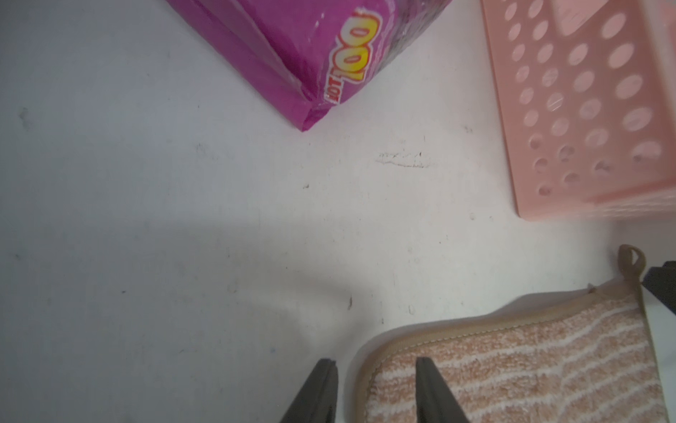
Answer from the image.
Need depth of the cloth at x=535, y=370 from the camera. I need it in m. Round it. Answer: 0.14 m
camera to the spot at x=354, y=67 distance pls
I need it in m. Round it. Answer: 0.11 m
What distance separates the spot at x=207, y=248 from the cloth at x=535, y=370 in m? Round it. Answer: 0.20 m
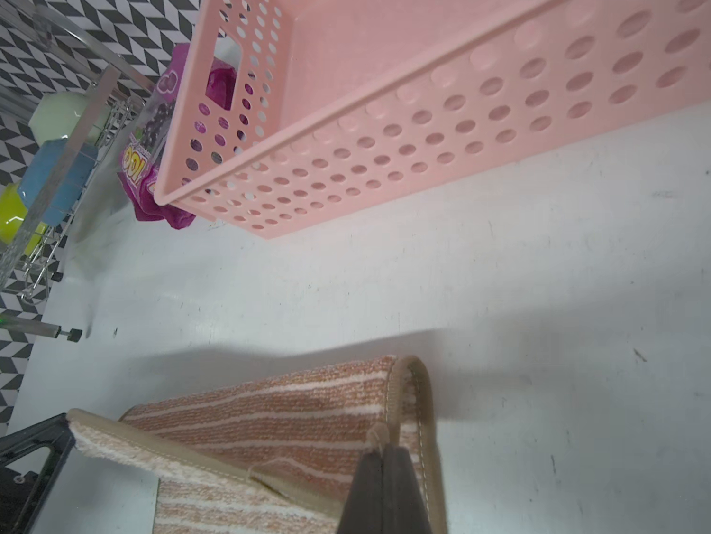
Need depth of the spot at x=405, y=479 from the camera. I need it in m. Round it. Answer: 0.07 m
camera to the dishcloth at x=276, y=420 distance pls
I need it in m. Round it. Answer: 0.17 m
What distance separates the dishcloth at x=276, y=420 from the spot at x=180, y=532 in m? Round it. Answer: 0.12 m
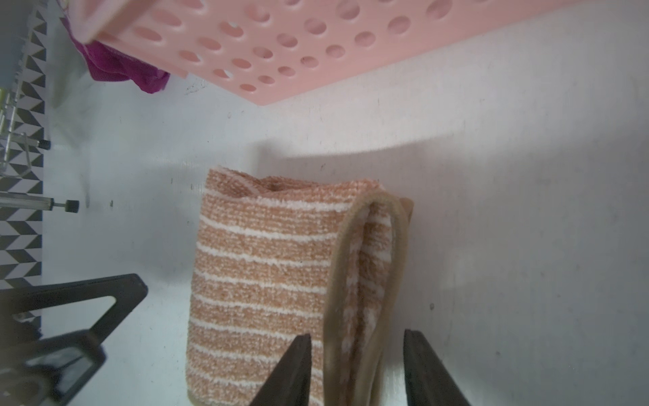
Need depth of the edging at x=334, y=298 from the camera. I need it in m. Round it. Answer: 0.09 m
camera to the spot at x=208, y=29 distance pls
I need it in m. Round it. Answer: 0.09 m
What distance separates the spot at x=356, y=62 from the edging at x=334, y=298 in m? Round it. Answer: 0.10 m
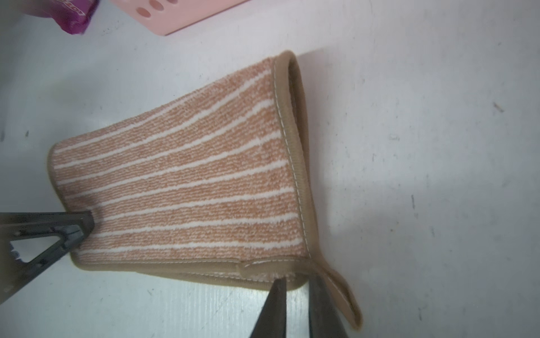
Need depth of the pack at x=73, y=14 from the camera. I need it in m. Round it. Answer: 0.21 m
camera to the spot at x=51, y=22 distance pls
I need it in m. Round it. Answer: 0.26 m
What distance separates the pack at x=73, y=14 from the spot at x=454, y=125 in m? Round it. Answer: 0.37 m
